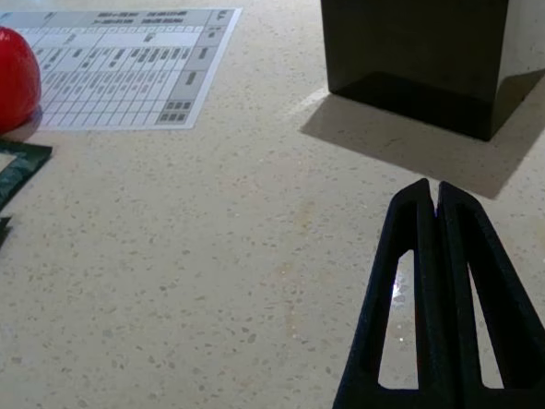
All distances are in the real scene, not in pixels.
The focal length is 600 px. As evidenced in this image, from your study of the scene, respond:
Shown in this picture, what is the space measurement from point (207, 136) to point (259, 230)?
10.8 cm

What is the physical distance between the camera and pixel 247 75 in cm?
49.0

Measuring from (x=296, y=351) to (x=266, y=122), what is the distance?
0.201 m

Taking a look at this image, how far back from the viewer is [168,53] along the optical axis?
1.751 feet

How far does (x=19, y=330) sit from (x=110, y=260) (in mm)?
54

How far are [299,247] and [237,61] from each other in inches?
9.15

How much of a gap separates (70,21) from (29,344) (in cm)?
38.2

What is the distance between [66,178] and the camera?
1.326 feet

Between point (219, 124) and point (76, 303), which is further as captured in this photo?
point (219, 124)

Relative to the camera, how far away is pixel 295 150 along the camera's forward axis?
0.403 meters

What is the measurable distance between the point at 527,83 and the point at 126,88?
301 millimetres

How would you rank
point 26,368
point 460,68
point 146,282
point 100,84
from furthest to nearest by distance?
point 100,84 > point 460,68 > point 146,282 > point 26,368

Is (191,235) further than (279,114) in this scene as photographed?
No

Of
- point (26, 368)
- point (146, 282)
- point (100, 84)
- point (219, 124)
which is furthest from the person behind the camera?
point (100, 84)

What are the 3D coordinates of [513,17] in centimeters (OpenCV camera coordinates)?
(14.1, -11.1, 34.4)

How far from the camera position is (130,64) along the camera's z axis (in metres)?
0.521

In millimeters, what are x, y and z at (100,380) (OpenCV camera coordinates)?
(-75, 78, 280)

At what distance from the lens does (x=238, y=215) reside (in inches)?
14.08

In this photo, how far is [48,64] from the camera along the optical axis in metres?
0.536

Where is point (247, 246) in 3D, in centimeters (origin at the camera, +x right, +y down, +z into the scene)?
(-1.3, 2.3, 33.7)

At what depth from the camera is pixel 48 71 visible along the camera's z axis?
0.523 meters

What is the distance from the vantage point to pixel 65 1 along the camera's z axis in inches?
25.29
